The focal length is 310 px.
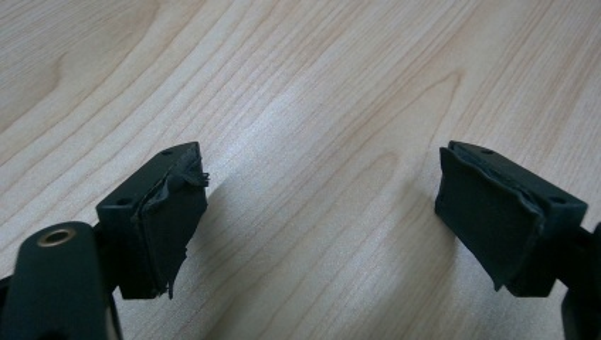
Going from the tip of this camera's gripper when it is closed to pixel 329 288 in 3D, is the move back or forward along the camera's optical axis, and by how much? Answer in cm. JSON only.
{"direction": "back", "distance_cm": 2.2}

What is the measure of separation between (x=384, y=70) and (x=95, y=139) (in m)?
0.113

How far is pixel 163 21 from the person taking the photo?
13.5cm

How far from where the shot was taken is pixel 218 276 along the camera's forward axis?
91 millimetres

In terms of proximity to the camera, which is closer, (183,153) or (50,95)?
(183,153)

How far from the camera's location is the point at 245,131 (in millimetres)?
112

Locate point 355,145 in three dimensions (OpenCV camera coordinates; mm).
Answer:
(20, -9, 110)

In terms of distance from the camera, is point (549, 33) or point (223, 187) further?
point (549, 33)

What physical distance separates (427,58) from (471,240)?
8.1 centimetres

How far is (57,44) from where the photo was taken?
130mm

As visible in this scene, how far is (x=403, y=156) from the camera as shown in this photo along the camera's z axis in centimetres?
10.8

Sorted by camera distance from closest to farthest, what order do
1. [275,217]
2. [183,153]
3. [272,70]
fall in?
[183,153]
[275,217]
[272,70]

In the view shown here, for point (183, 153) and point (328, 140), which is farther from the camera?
point (328, 140)

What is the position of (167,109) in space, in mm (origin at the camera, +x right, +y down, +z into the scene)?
(-50, -23, 116)

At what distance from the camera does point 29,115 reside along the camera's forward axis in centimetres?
11.5

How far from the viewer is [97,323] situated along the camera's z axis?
41mm

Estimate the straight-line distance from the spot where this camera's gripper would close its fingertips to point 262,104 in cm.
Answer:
4.0

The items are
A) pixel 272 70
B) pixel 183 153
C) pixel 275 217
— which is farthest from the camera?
pixel 272 70

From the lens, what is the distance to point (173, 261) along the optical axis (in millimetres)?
70

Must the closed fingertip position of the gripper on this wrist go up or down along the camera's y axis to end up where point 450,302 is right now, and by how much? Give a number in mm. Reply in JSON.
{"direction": "down", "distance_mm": 32}

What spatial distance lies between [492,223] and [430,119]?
55 mm

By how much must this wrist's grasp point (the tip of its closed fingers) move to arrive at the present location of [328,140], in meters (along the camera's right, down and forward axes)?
(0.000, -0.017, -0.002)

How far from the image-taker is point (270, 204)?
101mm

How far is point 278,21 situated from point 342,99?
0.162 ft

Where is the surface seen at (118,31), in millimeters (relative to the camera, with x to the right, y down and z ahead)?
(-79, -60, 133)

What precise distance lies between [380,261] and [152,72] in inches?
4.39

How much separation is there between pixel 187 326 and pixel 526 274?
0.277 ft
